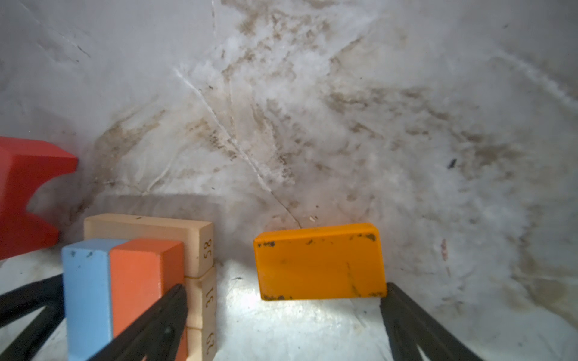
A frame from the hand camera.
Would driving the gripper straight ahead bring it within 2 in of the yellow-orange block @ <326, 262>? Yes
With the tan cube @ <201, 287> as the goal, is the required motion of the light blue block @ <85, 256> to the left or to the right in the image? Right
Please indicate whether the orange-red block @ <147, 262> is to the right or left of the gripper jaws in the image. Left
